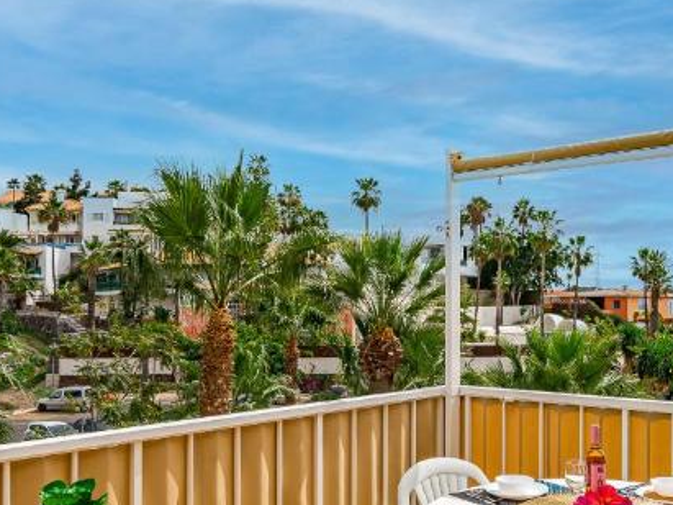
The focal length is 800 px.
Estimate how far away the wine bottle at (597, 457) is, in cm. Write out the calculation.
Endpoints: (595, 424), (596, 489)
Real span ≈ 23.1 cm
Span in the image = √((596 - 595)² + (489 - 424)²) = 65 px
Depth = focal length × real span / span in the image = 800 × 23.1 / 65 = 284.3 cm
